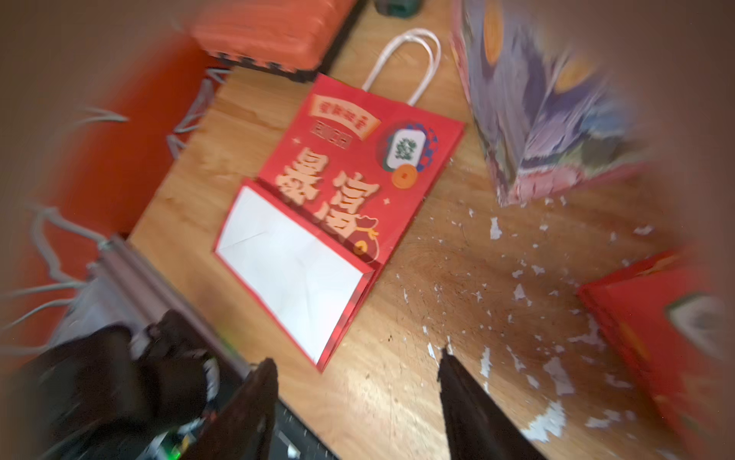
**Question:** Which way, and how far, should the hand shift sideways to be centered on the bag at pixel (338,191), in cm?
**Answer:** left 2.8 cm

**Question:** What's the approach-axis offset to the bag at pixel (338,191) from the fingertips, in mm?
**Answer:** 224 mm

